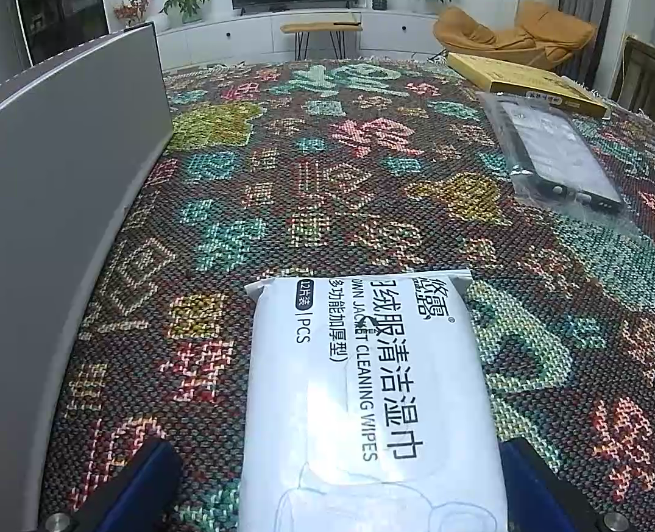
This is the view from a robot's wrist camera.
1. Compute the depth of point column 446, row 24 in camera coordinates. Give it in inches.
66.4
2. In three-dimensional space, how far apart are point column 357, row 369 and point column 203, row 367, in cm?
6.1
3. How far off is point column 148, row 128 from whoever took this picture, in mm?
230
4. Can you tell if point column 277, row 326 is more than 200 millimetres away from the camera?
no
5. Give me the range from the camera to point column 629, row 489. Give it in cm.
8.3
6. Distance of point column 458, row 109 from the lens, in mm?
312
